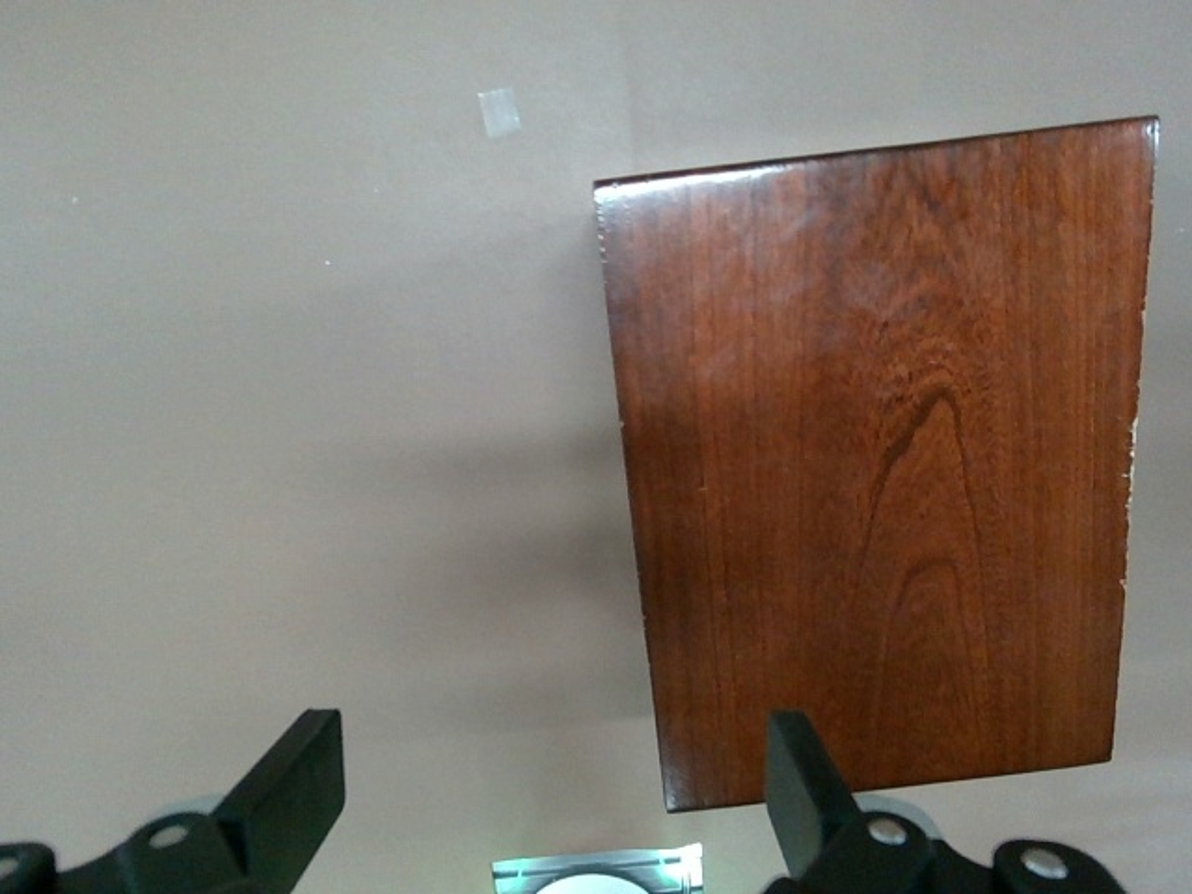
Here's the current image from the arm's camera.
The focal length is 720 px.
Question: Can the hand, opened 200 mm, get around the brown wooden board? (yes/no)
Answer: No.

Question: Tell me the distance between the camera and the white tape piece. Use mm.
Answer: Roughly 506 mm from the viewpoint.

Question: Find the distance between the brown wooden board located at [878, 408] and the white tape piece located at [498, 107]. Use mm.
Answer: Around 341 mm.

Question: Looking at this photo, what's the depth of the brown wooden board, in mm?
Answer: It's 353 mm away.

